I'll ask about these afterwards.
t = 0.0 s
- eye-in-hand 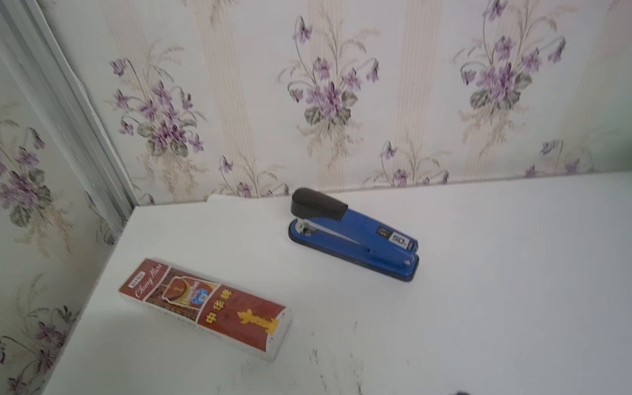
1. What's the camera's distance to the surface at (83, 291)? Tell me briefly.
Roughly 40.6 cm from the viewpoint.
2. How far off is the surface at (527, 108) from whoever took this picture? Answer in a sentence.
The surface at (527, 108) sits about 45.0 cm away.
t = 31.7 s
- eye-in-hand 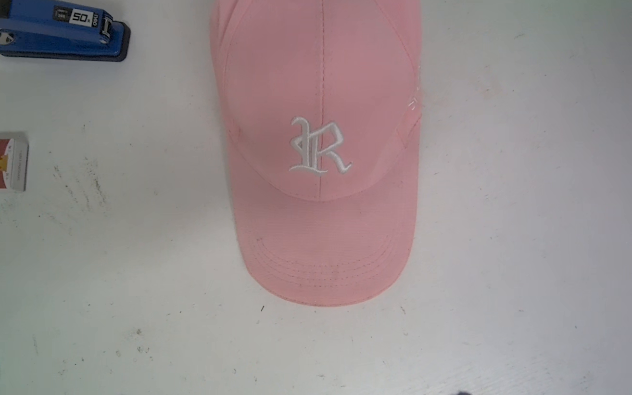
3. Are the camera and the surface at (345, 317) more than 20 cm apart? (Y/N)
Y
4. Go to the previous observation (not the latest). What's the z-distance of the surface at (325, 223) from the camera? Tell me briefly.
Roughly 36.3 cm from the viewpoint.
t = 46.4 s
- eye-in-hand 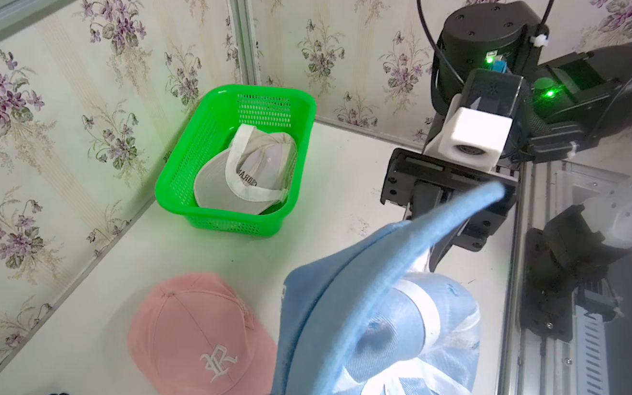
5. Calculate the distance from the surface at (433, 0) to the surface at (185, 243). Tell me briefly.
~67.5 cm
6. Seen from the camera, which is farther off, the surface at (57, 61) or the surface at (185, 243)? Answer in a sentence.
The surface at (185, 243) is more distant.
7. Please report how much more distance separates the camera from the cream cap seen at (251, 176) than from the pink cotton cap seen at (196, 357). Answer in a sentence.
The cream cap seen at (251, 176) sits 29.1 cm further back.
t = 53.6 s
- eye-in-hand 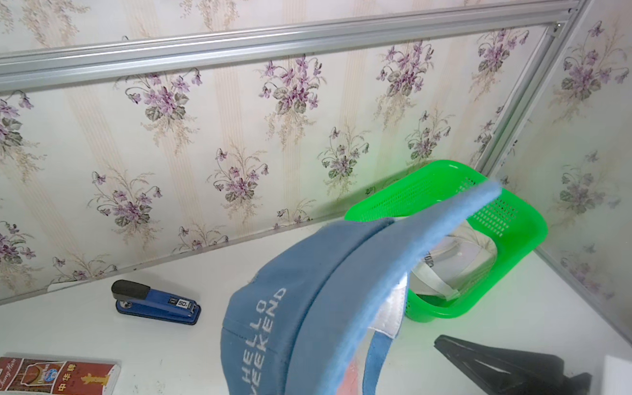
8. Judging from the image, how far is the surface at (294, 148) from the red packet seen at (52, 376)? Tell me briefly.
55.1 cm or so.
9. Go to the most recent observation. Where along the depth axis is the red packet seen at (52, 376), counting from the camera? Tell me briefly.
46.0 cm from the camera.
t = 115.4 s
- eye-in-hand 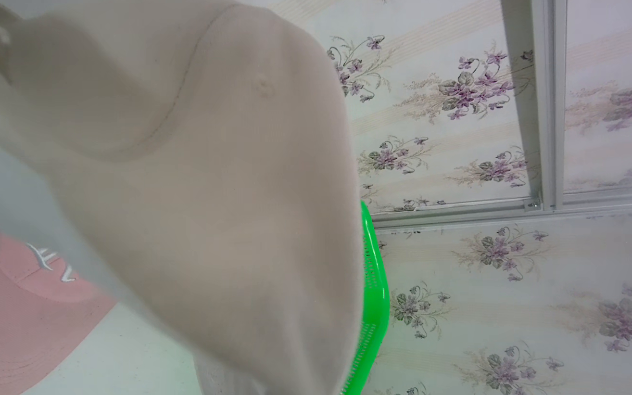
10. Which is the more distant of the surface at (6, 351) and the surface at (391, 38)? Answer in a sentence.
The more distant is the surface at (391, 38).
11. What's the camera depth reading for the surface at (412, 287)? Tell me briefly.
Roughly 79.3 cm from the viewpoint.
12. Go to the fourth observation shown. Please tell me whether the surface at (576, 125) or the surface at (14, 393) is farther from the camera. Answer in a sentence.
The surface at (576, 125), it's more distant.
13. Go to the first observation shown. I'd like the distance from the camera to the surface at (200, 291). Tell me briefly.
33.4 cm or so.
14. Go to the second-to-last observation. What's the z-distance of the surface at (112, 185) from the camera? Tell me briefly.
55.0 cm, roughly.
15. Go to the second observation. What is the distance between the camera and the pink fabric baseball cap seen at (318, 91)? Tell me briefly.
20.4 cm.
